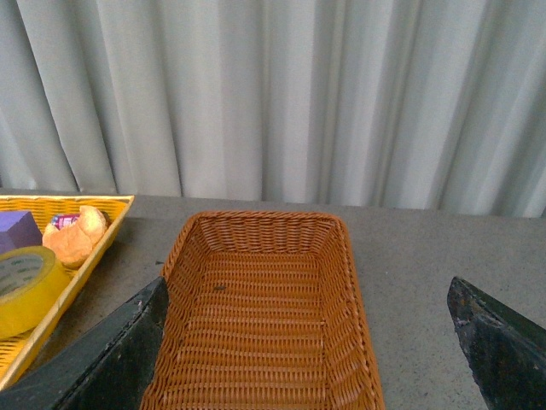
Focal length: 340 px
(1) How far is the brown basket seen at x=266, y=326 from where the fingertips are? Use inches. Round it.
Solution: 13in
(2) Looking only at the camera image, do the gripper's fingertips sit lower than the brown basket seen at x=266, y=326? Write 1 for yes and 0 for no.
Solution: 0
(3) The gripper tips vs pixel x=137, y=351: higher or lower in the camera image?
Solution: higher
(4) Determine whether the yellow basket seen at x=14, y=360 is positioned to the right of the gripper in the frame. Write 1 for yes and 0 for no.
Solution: 0
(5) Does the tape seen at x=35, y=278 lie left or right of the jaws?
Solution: left
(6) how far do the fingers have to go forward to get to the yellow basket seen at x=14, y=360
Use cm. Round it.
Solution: 13cm
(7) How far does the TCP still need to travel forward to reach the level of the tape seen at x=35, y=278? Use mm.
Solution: 245mm
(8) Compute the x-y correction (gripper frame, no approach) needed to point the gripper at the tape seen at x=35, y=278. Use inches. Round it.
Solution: left 12in, down 9in
